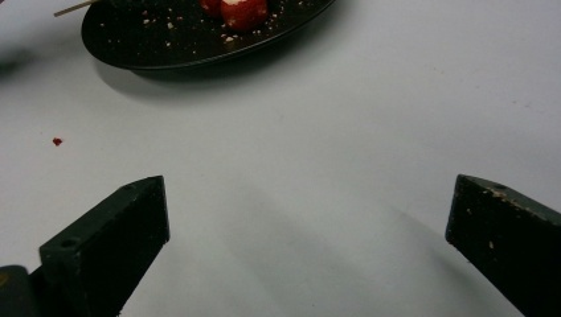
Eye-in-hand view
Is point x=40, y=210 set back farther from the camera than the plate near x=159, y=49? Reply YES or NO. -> NO
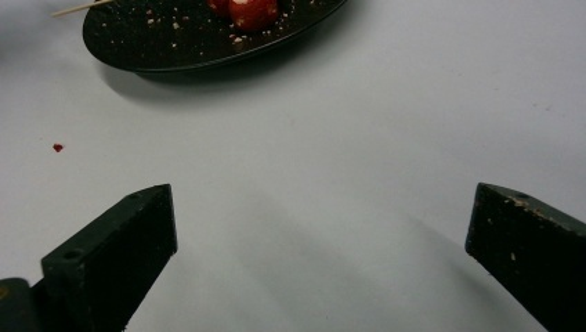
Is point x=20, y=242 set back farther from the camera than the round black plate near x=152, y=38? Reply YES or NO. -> NO
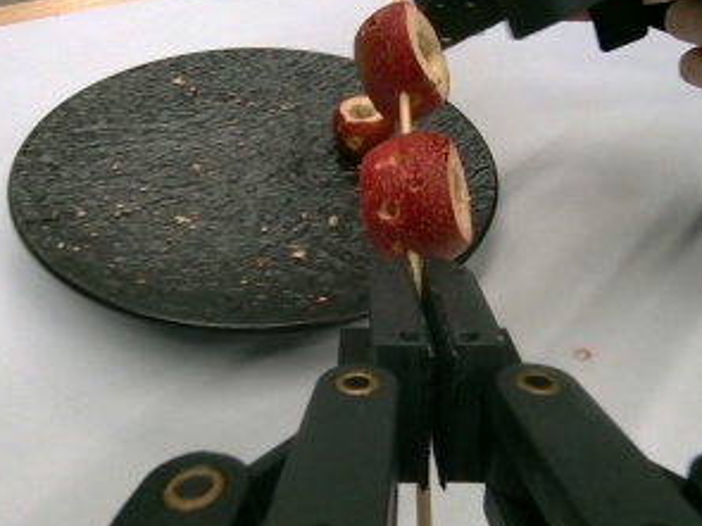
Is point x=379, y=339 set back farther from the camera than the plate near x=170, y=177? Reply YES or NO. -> NO
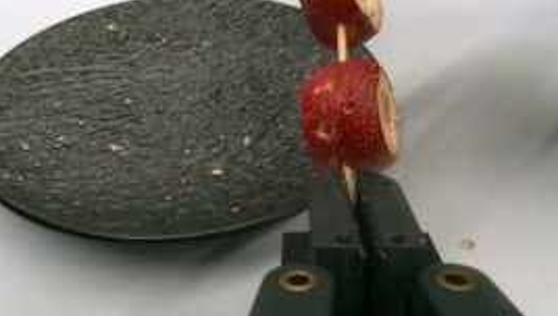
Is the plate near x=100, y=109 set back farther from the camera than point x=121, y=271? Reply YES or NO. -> YES
